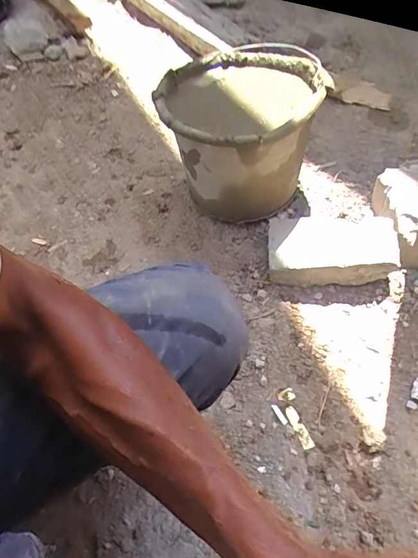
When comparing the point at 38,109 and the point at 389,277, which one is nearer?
the point at 389,277

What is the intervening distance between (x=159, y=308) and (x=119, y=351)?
0.077 meters

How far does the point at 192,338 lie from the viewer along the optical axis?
36.8 cm

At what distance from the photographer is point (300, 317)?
0.708m

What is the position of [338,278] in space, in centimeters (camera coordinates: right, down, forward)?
(21.2, -0.1, 70.9)

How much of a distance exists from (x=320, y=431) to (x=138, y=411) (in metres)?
0.399

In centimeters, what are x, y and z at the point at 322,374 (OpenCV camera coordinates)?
(17.0, 14.4, 65.0)

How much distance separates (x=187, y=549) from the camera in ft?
1.716

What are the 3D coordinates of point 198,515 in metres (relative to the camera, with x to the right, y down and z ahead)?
(-0.006, 0.143, 0.261)

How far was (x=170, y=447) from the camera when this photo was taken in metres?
0.267

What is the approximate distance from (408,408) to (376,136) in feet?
2.333

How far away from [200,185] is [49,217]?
1.056 ft

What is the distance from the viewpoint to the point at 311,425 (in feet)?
1.990

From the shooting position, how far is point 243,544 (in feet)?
0.803

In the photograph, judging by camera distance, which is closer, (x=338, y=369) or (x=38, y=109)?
(x=338, y=369)

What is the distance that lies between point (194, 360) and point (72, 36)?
129.1 centimetres

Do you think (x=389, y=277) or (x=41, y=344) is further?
(x=389, y=277)

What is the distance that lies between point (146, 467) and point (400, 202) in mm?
630

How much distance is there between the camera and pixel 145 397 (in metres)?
0.285

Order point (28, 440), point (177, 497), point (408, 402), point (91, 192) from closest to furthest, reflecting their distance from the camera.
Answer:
1. point (177, 497)
2. point (28, 440)
3. point (408, 402)
4. point (91, 192)

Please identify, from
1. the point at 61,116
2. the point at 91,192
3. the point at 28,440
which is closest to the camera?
the point at 28,440

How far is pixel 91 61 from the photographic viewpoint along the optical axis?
4.007 ft

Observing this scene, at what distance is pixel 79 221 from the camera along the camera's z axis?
2.809 ft
